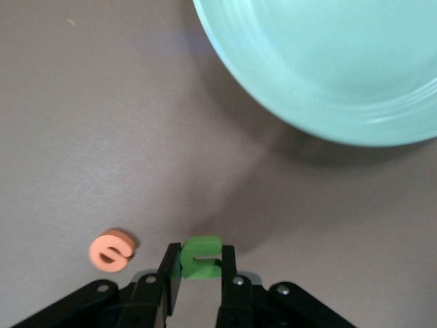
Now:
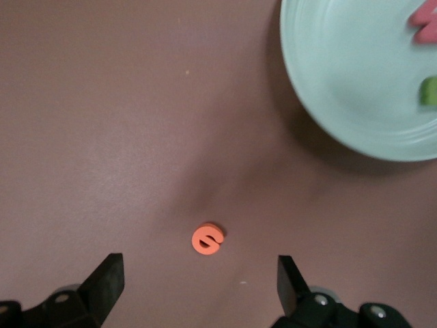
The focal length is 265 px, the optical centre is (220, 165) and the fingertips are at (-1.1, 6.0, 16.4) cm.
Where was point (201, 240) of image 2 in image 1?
[101, 253]
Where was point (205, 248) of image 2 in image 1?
[108, 263]
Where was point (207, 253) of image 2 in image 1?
[111, 270]
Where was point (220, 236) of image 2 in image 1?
[128, 247]
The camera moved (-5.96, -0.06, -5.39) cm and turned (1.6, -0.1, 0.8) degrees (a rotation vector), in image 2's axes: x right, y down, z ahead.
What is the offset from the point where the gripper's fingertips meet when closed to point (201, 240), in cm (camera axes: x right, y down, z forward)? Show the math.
In image 1: (101, 253)
Lens distortion: small
With the camera's turn undone = (101, 253) rotated by (-1.6, 0.1, -0.8) degrees = (102, 263)
Shift in x = 102 - 201 = -99 px
Pixels from centre = 102 - 220 = -118 px
Depth = (focal length * move right - pixels from centre * move ahead) / shift = (265 * (-5.96) - (-118) * (-5.39)) / (-99) = (-1579.4 - 636.02) / (-99) = -2215.42 / (-99) = 22.4 cm
Right of the camera = (x - centre x) * depth / focal length = (201 - 220) * 22.4 / 265 = -1.6 cm
Down from the camera = (y - centre y) * depth / focal length = (240 - 165) * 22.4 / 265 = 6.3 cm
From the fingertips = (right, down, depth) - fingertips = (-1.6, 6.3, 22.4) - (-1.1, 6.0, 16.4) = (-0.5, 0.3, 6.0) cm
Is that point where the fingertips would close? no
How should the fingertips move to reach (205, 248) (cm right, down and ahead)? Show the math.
In image 1: (108, 263)
Lens distortion: small
With the camera's turn undone = (108, 263) rotated by (-1.6, 0.1, -0.8) degrees = (109, 273)
Shift in x = 109 - 205 = -96 px
Pixels from centre = 109 - 220 = -111 px
Depth = (focal length * move right - pixels from centre * move ahead) / shift = (265 * (-5.96) - (-111) * (-5.39)) / (-96) = (-1579.4 - 598.29) / (-96) = -2177.69 / (-96) = 22.7 cm
Right of the camera = (x - centre x) * depth / focal length = (205 - 220) * 22.7 / 265 = -1.3 cm
Down from the camera = (y - centre y) * depth / focal length = (248 - 165) * 22.7 / 265 = 7.1 cm
From the fingertips = (right, down, depth) - fingertips = (-1.3, 7.1, 22.7) - (-1.1, 6.0, 16.4) = (-0.2, 1.1, 6.3) cm
Is that point where the fingertips would close? no
